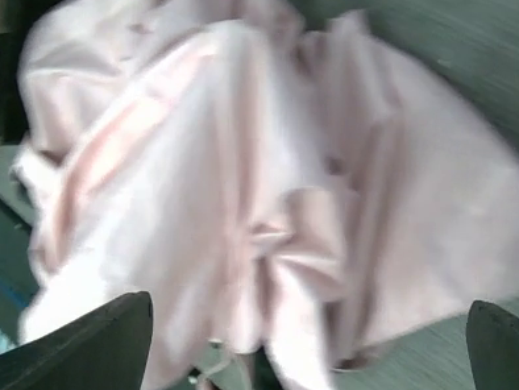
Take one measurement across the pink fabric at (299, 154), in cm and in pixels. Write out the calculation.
True size ≈ 13.2 cm
Opposite edges: (222, 343), (357, 13)
Size in the image = √((357 − 222)² + (343 − 13)²) = 357 px
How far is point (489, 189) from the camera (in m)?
0.191
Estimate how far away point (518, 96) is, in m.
0.201
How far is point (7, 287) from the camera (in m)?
0.414
